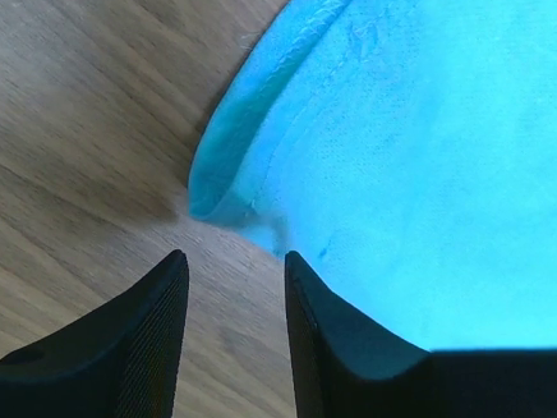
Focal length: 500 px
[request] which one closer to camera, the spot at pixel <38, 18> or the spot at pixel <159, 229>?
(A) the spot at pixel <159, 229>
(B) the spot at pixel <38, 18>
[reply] B
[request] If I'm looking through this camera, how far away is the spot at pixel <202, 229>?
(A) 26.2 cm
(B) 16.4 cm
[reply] B
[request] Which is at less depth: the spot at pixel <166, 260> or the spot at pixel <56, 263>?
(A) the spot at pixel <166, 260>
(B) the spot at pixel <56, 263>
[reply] A
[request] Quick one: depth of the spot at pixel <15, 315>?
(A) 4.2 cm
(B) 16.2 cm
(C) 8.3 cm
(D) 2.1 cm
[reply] B
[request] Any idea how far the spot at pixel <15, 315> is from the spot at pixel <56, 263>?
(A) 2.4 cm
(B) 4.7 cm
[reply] A
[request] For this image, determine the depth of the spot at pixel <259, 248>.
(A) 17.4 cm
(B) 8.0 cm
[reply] A
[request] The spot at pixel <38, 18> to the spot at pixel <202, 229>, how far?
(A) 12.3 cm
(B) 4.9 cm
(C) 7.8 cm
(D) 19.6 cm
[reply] C
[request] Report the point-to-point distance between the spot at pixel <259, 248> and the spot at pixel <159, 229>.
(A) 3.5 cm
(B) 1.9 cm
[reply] A
